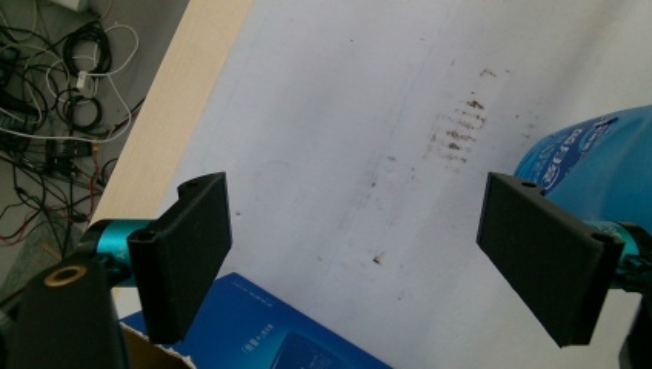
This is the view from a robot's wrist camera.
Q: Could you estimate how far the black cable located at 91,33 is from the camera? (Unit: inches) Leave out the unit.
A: 47.3
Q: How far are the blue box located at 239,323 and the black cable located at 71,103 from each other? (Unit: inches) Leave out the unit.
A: 52.1
